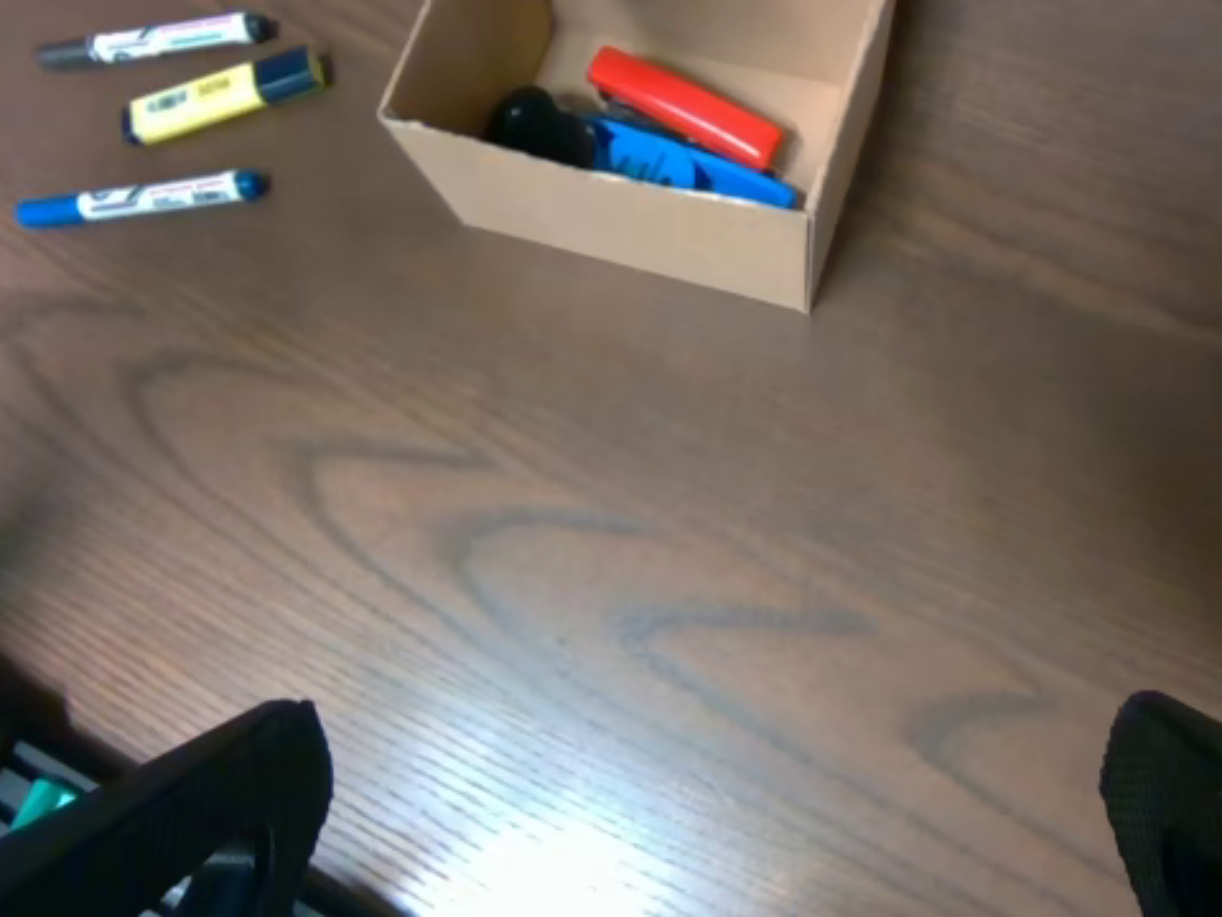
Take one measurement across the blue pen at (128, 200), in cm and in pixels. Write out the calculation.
True span ≈ 14.7 cm
Opposite edges: (16, 217), (268, 181)
Span in pixels = √((268 - 16)² + (217 - 181)²) = 255 px
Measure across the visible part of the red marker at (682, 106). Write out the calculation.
True span ≈ 10.1 cm
Opposite edges: (593, 62), (775, 153)
Span in pixels = √((775 - 593)² + (153 - 62)²) = 203 px
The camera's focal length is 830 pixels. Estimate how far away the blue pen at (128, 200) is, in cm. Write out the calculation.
Distance from the camera = focal length × true span / span in pixels = 830 × 14.7 / 255 = 47.8 cm
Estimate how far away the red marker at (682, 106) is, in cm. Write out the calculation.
Distance from the camera = focal length × true span / span in pixels = 830 × 10.1 / 203 = 41.3 cm
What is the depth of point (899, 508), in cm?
38.6
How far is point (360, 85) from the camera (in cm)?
46.8
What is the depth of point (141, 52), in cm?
47.3
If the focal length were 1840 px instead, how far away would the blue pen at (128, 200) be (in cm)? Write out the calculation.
Distance from the camera = focal length × true span / span in pixels = 1840 × 14.7 / 255 = 106.1 cm
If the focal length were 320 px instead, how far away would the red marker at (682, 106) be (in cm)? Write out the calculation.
Distance from the camera = focal length × true span / span in pixels = 320 × 10.1 / 203 = 15.9 cm
